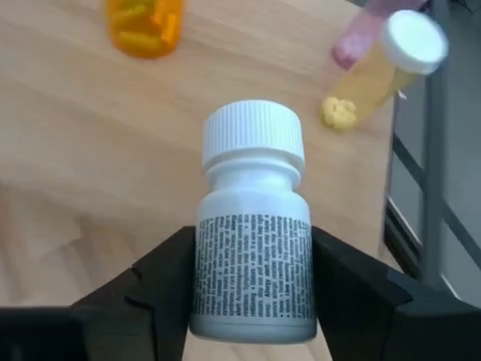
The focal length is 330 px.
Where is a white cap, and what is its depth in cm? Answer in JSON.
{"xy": [415, 44], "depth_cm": 12.8}
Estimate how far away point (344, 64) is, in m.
0.20
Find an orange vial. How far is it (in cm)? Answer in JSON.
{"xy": [142, 20], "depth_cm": 15.9}
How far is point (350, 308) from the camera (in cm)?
7.4
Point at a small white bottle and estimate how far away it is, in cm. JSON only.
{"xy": [255, 307], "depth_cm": 7.8}
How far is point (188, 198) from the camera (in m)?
0.15
